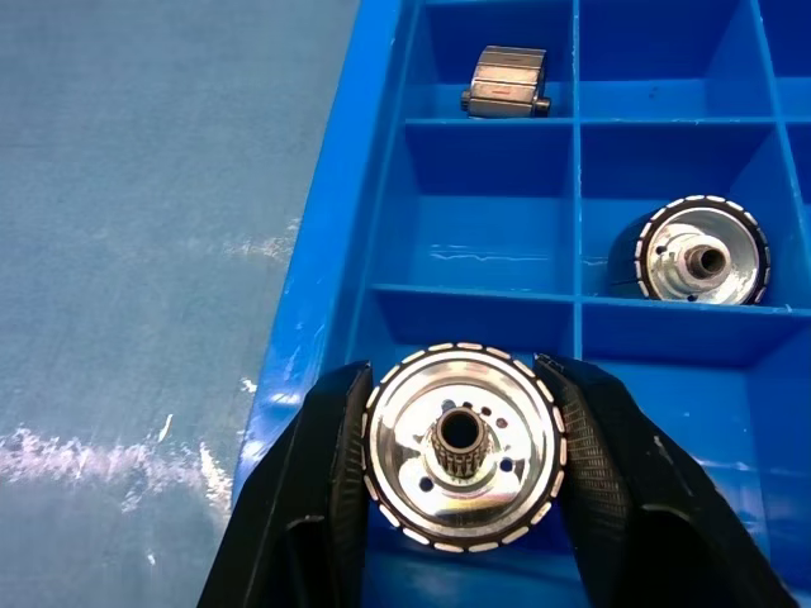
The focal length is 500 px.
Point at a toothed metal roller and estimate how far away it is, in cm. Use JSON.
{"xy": [465, 442], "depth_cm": 8.7}
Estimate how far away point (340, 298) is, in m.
0.11
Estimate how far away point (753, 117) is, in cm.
14.5
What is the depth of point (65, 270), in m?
0.20
